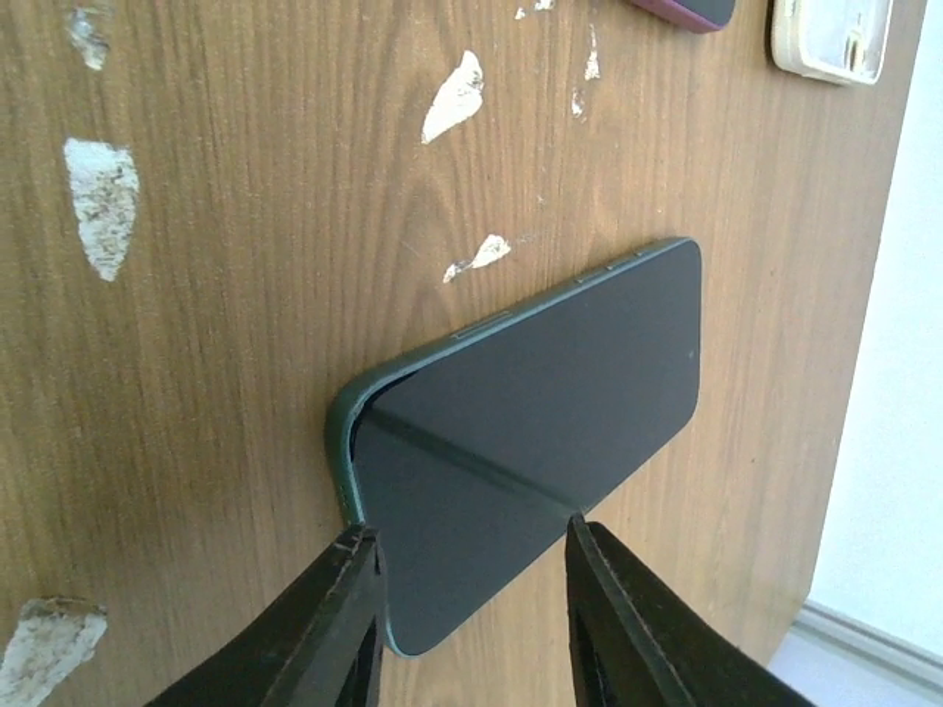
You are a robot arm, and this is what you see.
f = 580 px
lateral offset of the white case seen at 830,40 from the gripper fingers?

0.168 m to the right.

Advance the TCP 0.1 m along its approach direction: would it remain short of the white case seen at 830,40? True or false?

True.

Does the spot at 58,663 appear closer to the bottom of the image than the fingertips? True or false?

True.

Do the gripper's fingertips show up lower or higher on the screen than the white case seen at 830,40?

Lower.

